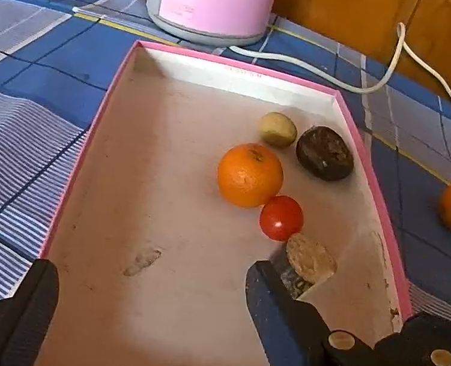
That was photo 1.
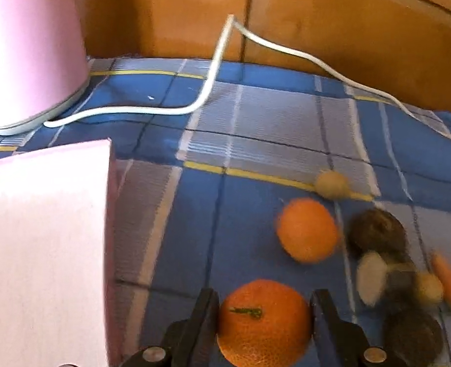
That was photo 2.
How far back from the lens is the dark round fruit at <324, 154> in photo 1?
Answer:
Around 10.4 inches.
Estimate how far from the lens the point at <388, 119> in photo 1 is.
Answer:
Around 15.5 inches.
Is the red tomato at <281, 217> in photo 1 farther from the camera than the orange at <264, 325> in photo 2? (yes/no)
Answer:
Yes.
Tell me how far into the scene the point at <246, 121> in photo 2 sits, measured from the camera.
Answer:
Around 11.8 inches.
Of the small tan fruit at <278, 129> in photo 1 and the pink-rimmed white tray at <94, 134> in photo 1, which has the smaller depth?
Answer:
The pink-rimmed white tray.
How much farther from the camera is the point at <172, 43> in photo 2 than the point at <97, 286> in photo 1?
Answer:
9.2 inches.
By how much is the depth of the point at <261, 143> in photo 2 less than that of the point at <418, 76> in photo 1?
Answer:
8.8 inches.
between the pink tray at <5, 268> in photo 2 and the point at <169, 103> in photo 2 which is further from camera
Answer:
The point at <169, 103> in photo 2.
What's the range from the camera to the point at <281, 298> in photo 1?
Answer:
Around 3.8 inches.
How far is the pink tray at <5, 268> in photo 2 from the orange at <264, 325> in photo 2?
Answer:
Around 7.3 inches.
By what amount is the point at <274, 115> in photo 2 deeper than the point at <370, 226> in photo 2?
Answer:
Around 4.7 inches.
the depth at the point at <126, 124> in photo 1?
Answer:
Around 9.9 inches.
